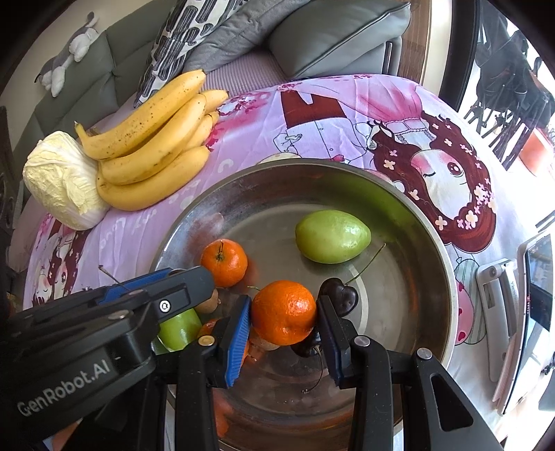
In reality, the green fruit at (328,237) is 37 mm wide.
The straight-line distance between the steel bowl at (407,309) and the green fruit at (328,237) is 85 mm.
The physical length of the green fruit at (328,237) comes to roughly 54 mm.
